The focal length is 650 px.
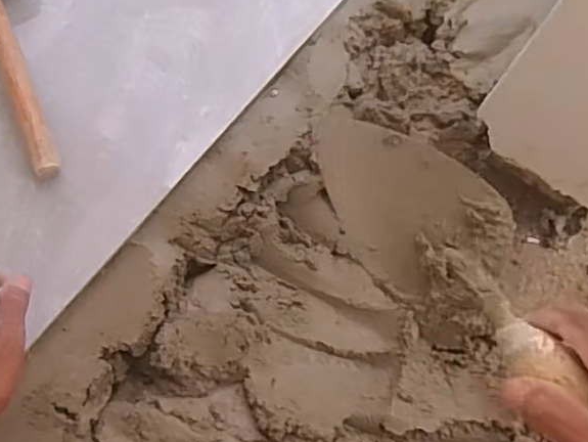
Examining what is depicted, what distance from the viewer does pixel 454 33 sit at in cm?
74.1

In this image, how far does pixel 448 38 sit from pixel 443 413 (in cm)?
39.1

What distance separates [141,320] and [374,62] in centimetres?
36.3

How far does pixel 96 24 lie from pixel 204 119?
6.37 inches

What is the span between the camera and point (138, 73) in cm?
65.4

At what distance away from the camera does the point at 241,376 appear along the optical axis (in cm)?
58.6

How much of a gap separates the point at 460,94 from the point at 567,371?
40.5 centimetres

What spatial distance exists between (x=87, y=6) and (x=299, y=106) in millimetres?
254

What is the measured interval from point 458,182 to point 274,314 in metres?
0.253

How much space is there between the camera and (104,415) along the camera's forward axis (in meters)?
0.566

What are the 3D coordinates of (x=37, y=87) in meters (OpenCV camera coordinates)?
(-0.259, -0.135, 0.623)

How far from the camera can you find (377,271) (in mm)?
448

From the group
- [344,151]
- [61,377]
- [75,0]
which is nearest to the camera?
[344,151]

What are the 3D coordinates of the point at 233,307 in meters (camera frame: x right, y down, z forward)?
(-0.057, 0.079, 0.602)

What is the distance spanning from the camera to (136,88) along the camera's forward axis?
0.644m

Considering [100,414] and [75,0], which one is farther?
[75,0]

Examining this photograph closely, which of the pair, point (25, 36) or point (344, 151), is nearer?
point (344, 151)

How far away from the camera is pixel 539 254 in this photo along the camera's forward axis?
2.312 feet

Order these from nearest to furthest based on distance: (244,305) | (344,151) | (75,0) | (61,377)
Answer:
(344,151)
(61,377)
(244,305)
(75,0)

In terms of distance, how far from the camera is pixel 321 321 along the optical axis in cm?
64.2

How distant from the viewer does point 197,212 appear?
0.628 metres

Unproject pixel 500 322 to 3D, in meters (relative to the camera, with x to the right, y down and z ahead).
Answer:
(0.114, 0.057, 0.397)

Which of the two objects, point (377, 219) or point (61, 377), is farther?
point (61, 377)
